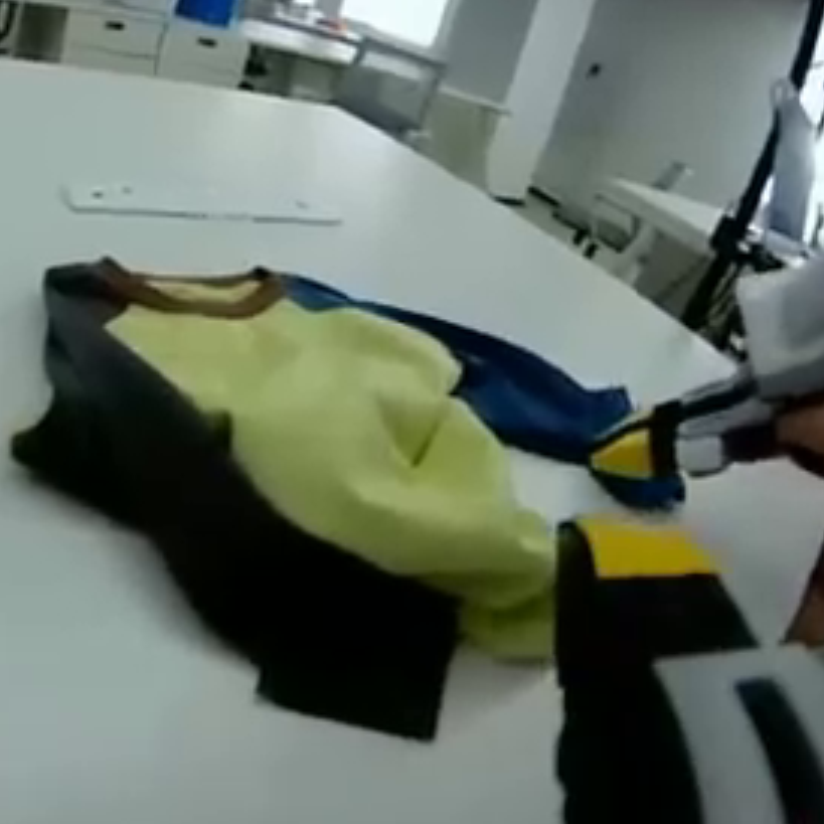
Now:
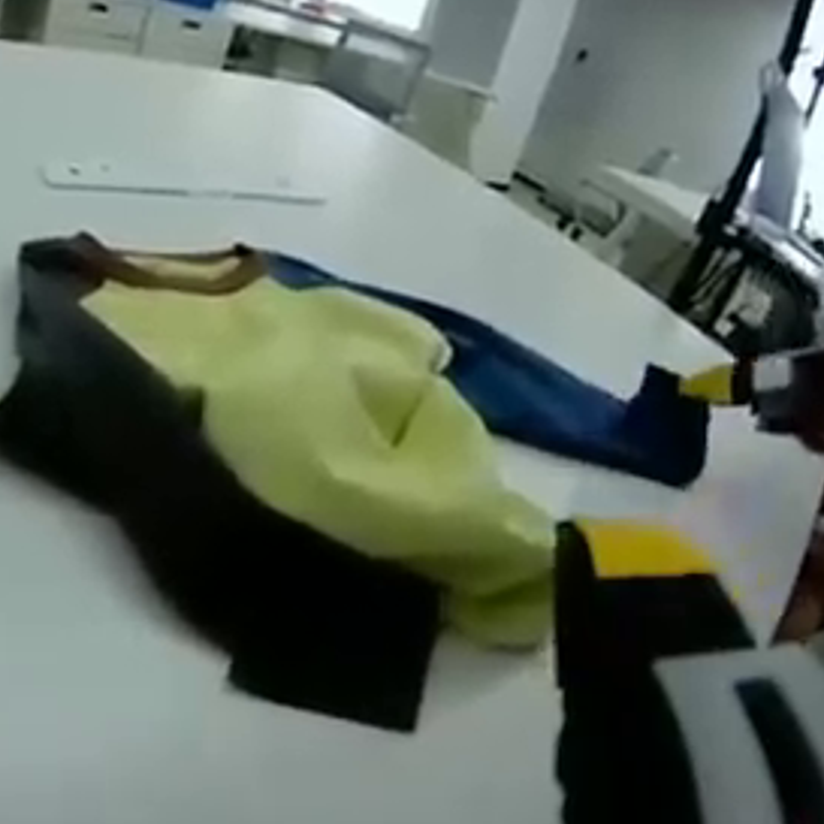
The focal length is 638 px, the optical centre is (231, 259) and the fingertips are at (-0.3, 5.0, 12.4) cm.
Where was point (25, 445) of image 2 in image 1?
[59, 468]
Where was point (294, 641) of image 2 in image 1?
[318, 655]
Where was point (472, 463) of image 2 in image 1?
[489, 482]
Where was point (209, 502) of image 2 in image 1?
[238, 523]
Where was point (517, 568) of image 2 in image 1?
[532, 583]
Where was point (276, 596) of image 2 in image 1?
[301, 612]
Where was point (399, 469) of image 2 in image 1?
[421, 489]
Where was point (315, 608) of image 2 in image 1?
[338, 623]
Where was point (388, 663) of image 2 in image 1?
[408, 676]
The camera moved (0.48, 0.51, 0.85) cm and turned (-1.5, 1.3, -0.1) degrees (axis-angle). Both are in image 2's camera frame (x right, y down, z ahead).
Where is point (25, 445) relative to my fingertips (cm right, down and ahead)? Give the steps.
Same point in image 1: (59, 468)
Lens distortion: too large to triangulate
Depth ≈ 25.0 cm
Right of the camera ≈ -8.7 cm
Down from the camera ≈ 7.8 cm
From the fingertips = (right, down, depth) - fingertips = (-8.7, 7.8, 25.0) - (-0.3, 5.0, 12.4) = (-8.4, 2.8, 12.6) cm
Between the fingers? no
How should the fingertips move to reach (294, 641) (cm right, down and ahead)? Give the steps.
Same point in image 1: (318, 655)
Lens distortion: too large to triangulate
Depth ≈ 20.4 cm
Right of the camera ≈ 2.3 cm
Down from the camera ≈ 14.1 cm
From the fingertips = (right, down, depth) - fingertips = (2.3, 14.1, 20.4) - (-0.3, 5.0, 12.4) = (2.6, 9.1, 8.0) cm
Between the fingers? no
